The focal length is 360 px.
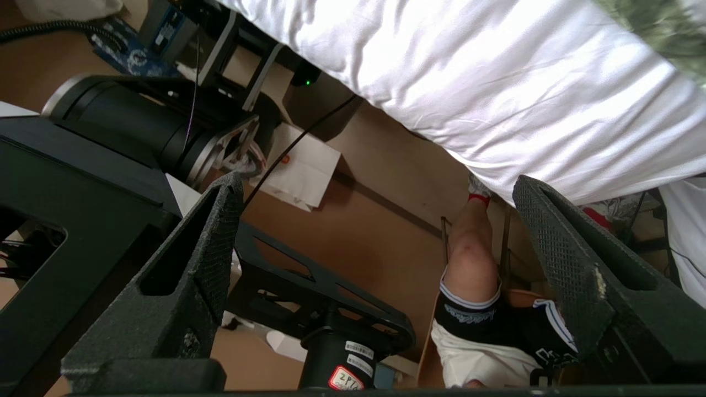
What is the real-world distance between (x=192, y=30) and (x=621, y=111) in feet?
2.987

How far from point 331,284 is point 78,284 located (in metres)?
0.245

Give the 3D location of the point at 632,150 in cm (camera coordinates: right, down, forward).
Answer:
(29.5, -5.2, 36.7)

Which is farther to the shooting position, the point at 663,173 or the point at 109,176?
the point at 663,173

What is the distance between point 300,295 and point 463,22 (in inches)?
12.75

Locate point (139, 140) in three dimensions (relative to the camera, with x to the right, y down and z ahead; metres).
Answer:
(-0.247, -0.068, 0.402)

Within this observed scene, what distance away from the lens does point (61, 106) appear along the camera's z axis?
37.7 centimetres

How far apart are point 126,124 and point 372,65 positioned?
0.287m

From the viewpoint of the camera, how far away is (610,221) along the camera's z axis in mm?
1232

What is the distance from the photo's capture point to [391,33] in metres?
0.342

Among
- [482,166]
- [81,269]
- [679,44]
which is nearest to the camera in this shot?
[679,44]

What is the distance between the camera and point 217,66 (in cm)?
80.5

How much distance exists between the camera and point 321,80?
0.991 m

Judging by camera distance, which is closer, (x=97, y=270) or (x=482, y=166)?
(x=97, y=270)

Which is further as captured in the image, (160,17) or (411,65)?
(160,17)

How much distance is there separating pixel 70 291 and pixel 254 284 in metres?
0.163

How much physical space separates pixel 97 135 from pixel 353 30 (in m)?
0.289

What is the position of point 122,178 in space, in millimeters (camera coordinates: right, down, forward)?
(-222, -20, 335)

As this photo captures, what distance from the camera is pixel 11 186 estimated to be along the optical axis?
29.5 cm

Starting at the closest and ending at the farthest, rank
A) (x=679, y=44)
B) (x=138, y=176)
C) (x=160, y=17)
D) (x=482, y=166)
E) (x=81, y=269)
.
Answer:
(x=679, y=44) → (x=81, y=269) → (x=138, y=176) → (x=482, y=166) → (x=160, y=17)

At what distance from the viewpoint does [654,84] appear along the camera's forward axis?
0.300 m

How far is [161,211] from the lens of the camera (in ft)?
1.085

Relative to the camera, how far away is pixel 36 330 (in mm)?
266
